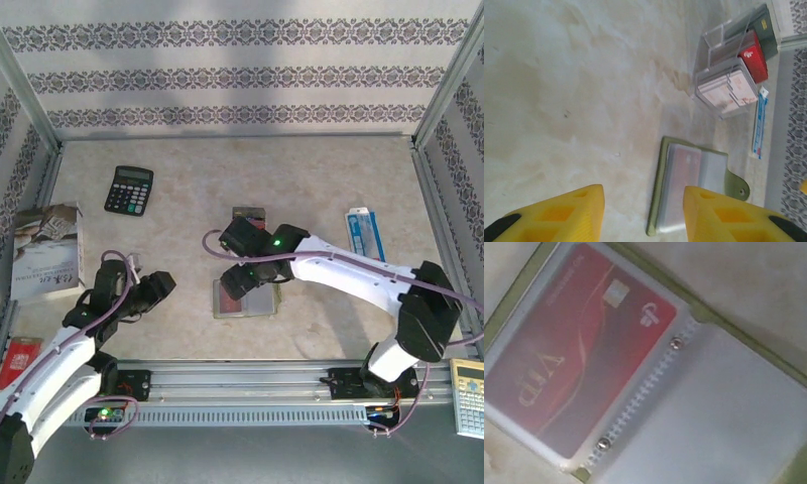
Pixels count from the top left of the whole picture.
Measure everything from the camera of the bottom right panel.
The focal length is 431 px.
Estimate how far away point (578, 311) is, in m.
0.192
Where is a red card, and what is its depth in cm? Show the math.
Location: (575, 357)
Endpoints: (515, 422), (627, 271)
Size in the image = √((627 - 515)² + (422 - 271)²) = 188 px
Actual size ≈ 8.6 cm
Depth = focal length × actual size / size in the image = 431 × 8.6 / 188 = 19.7 cm
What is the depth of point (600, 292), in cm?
19.1
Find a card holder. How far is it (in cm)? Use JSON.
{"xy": [733, 438], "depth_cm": 19.0}
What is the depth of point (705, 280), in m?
0.202
